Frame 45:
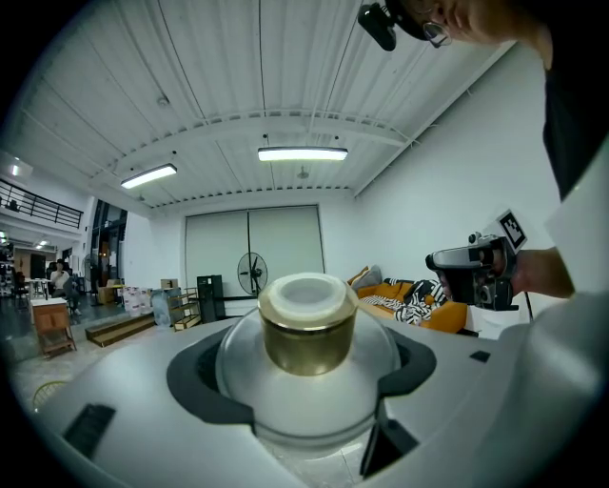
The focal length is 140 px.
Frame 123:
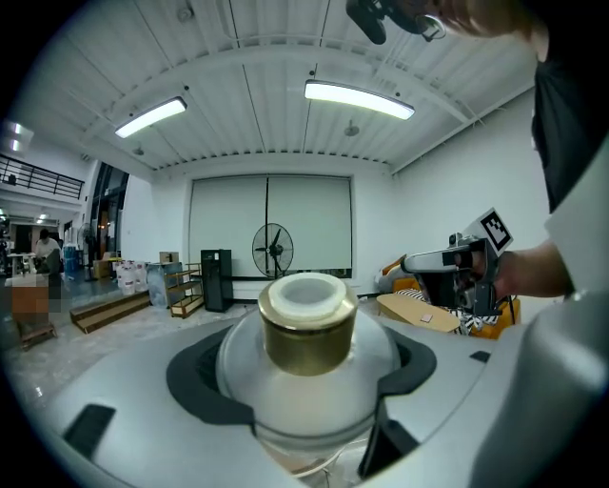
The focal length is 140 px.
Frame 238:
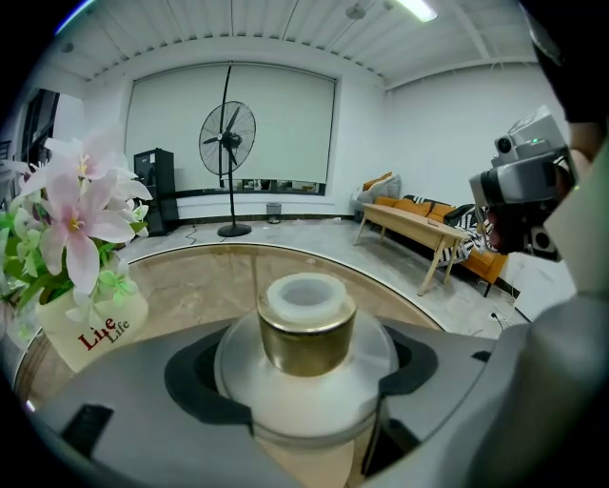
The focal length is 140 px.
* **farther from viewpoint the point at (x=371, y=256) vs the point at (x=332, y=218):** the point at (x=332, y=218)
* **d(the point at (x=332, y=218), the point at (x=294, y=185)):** 93 cm
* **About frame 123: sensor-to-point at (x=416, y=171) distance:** 219 cm
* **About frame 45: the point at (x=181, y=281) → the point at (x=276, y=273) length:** 240 cm
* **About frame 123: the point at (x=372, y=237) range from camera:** 279 cm
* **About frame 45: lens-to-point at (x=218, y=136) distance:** 134 cm
